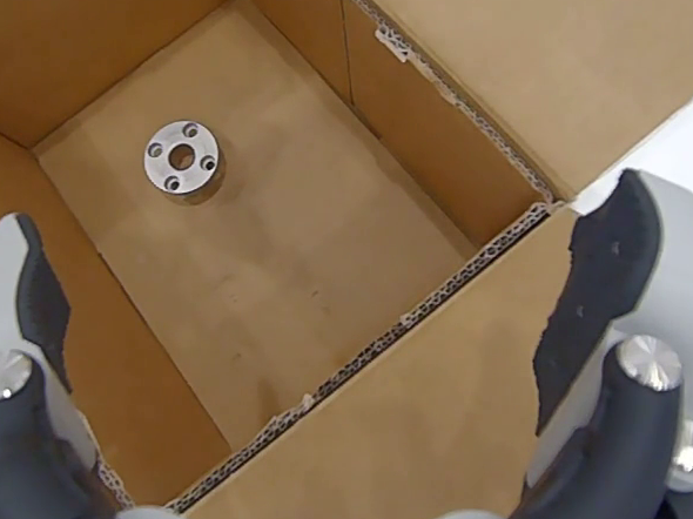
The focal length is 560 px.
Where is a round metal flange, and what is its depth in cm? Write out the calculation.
Location: (181, 157)
Edges: (156, 132), (214, 190)
Size in pixels = sqrt((214 - 156)**2 + (190 - 132)**2) = 82 px
Actual size ~ 6.2 cm
Depth = focal length * actual size / size in pixels = 560 * 6.2 / 82 = 42.3 cm
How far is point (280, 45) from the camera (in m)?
0.451
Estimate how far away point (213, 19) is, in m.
0.463
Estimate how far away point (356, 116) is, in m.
0.426
